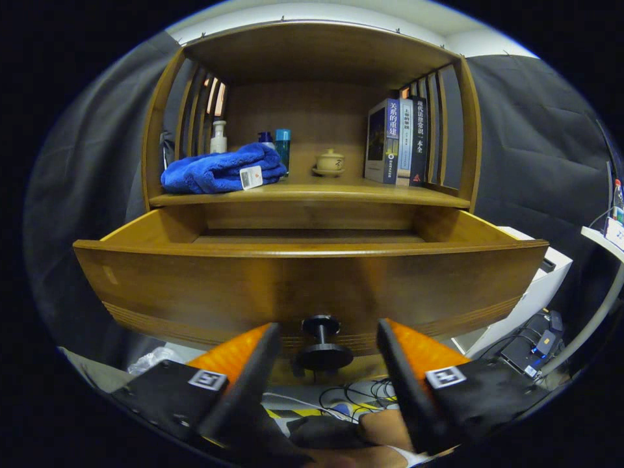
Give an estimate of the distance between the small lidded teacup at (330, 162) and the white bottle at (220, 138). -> ~341 mm
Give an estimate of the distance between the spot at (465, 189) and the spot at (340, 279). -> ~390 mm
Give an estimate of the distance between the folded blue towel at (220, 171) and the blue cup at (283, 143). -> ~331 mm
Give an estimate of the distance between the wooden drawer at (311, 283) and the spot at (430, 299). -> ~104 mm
